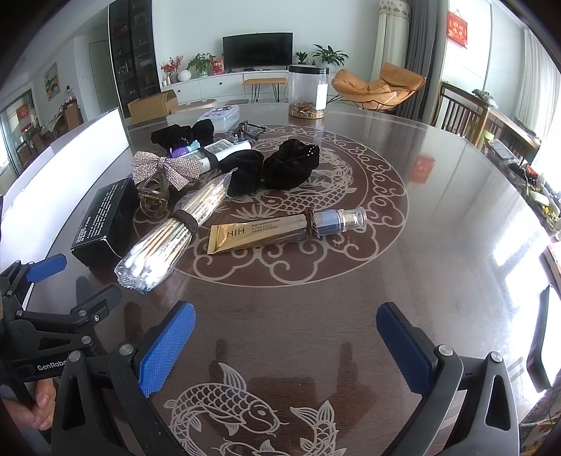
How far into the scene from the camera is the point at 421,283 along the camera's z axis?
0.515ft

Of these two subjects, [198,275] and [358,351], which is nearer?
[358,351]

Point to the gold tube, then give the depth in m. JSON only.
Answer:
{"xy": [281, 228], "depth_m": 0.174}

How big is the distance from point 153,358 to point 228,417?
7.4 centimetres

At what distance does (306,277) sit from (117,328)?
0.163 metres

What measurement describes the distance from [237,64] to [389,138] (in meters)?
2.803

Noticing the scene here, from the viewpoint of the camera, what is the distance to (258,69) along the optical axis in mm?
2127

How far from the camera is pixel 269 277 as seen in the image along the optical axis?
6.41 inches

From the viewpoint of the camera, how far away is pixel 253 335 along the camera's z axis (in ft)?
0.439

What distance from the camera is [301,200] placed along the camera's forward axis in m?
0.221

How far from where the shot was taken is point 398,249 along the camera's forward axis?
0.181 meters

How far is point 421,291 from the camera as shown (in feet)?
0.499

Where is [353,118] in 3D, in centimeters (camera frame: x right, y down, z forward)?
(15.8, -27.8, 41.8)

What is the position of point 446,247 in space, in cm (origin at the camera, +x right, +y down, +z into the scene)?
(17.3, 0.7, 18.3)

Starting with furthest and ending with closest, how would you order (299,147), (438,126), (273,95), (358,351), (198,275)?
(273,95)
(438,126)
(299,147)
(198,275)
(358,351)

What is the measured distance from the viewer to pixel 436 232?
0.196 meters

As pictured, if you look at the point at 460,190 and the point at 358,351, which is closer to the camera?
the point at 358,351
